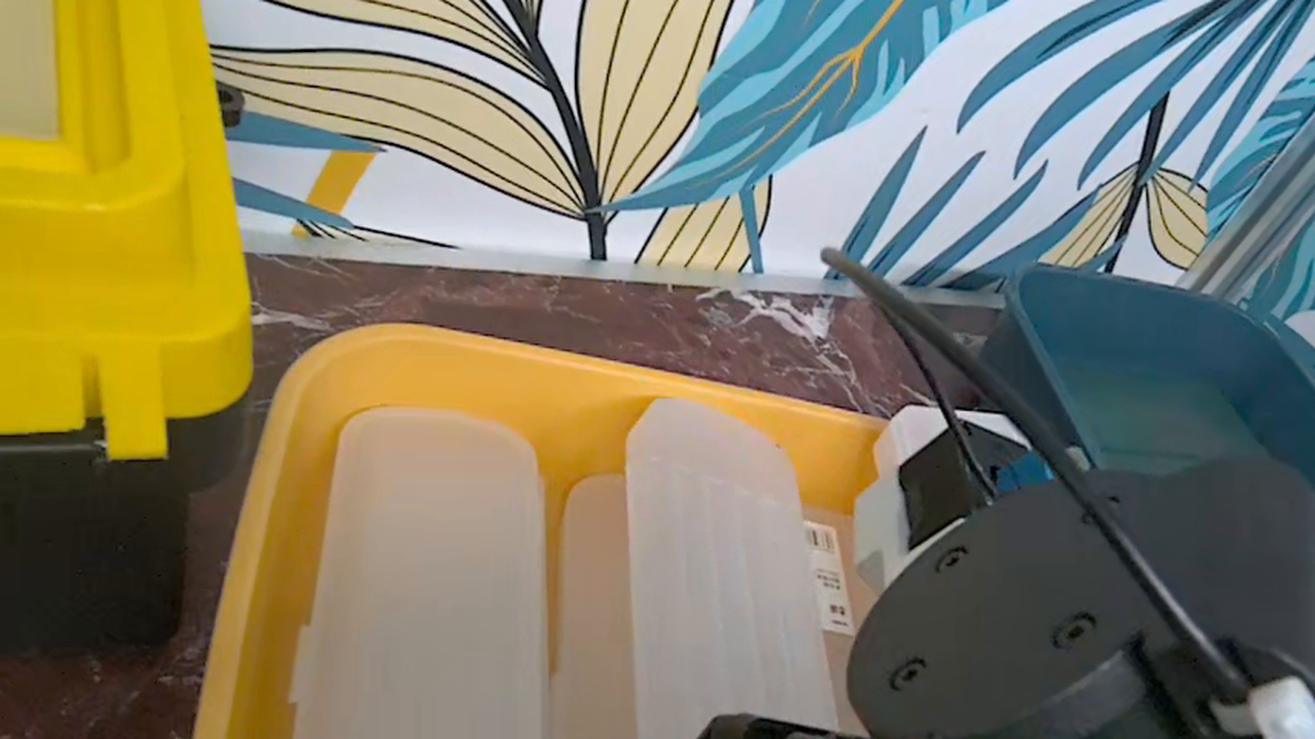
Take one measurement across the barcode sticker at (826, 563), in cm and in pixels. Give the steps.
Physical span: about 4.9 cm
Opposite edges: (819, 521), (839, 632)
Span in the image = sqrt((839 - 819)^2 + (632 - 521)^2) = 113 px
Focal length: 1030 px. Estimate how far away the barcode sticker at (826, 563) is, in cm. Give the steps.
Distance from the camera = focal length * physical span / span in the image = 1030 * 4.9 / 113 = 44.7 cm
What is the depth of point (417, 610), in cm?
34.9
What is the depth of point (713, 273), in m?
0.627
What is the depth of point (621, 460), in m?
0.443
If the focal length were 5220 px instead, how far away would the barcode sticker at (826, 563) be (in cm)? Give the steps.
Distance from the camera = focal length * physical span / span in the image = 5220 * 4.9 / 113 = 226.4 cm
